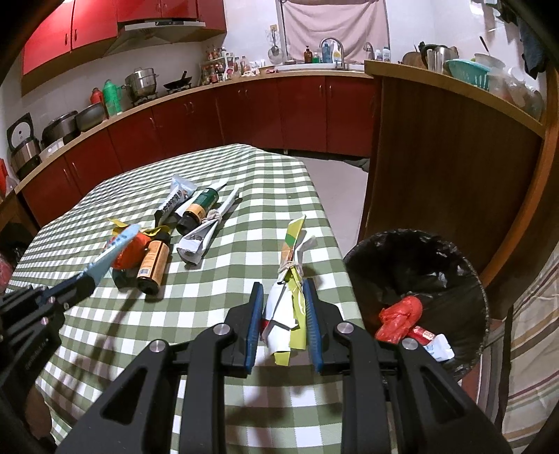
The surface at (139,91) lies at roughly 114.0 centimetres from the camera.
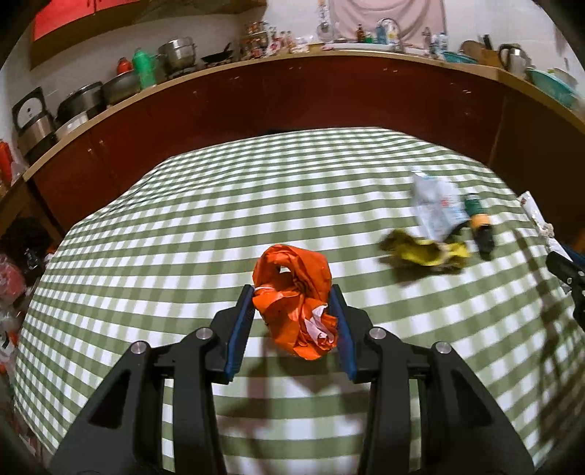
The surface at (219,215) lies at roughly 25.0 centimetres from the camera.
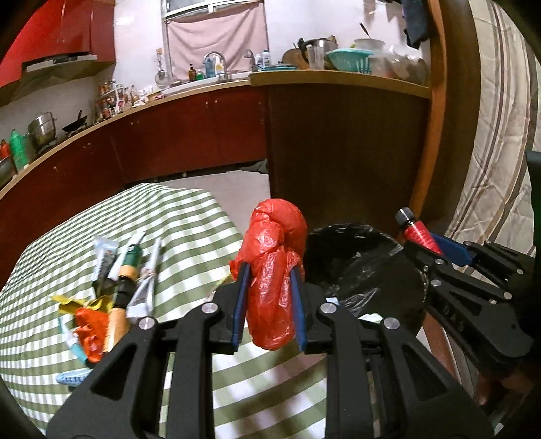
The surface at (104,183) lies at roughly 137.9 centimetres from the camera.
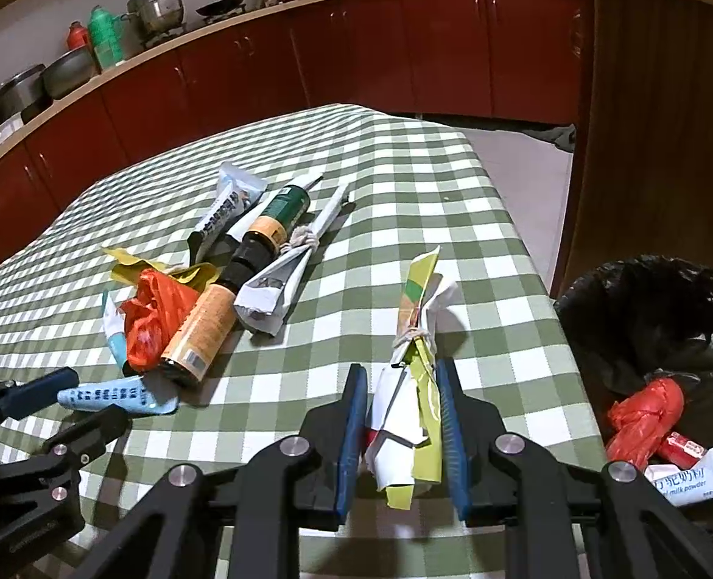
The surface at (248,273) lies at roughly 20.1 centimetres from the camera.
